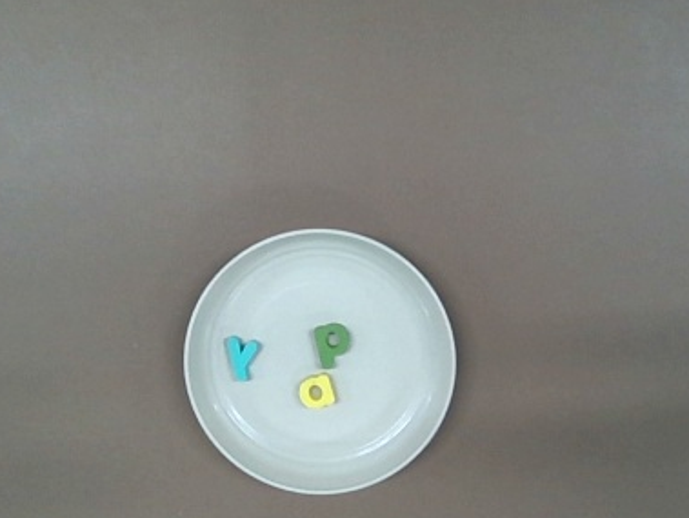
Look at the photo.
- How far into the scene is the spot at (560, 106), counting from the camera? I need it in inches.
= 20.1
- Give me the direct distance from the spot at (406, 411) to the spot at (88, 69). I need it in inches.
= 13.5
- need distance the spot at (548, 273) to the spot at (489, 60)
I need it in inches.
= 6.2
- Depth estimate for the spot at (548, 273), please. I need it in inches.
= 20.5
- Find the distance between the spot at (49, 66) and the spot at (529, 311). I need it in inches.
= 15.6
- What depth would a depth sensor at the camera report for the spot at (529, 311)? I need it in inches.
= 20.6
